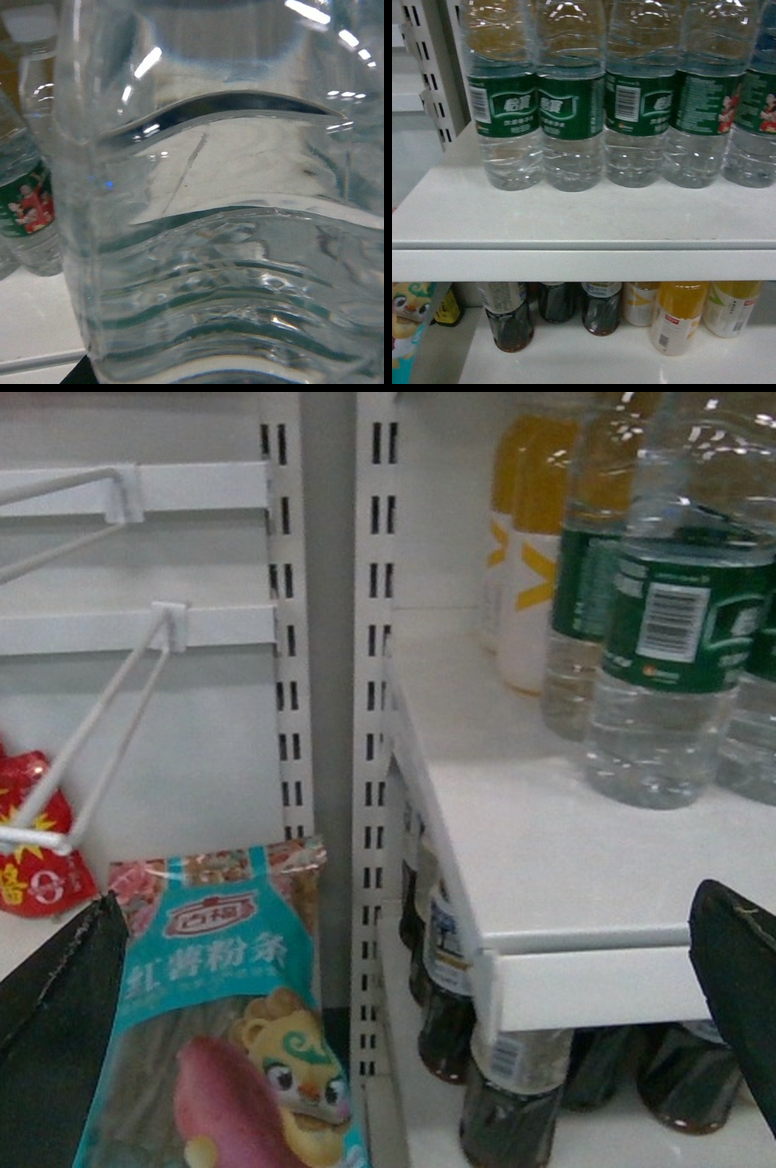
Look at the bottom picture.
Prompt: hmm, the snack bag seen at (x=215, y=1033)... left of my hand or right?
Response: left

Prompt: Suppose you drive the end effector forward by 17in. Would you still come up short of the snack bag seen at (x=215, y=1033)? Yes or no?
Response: no

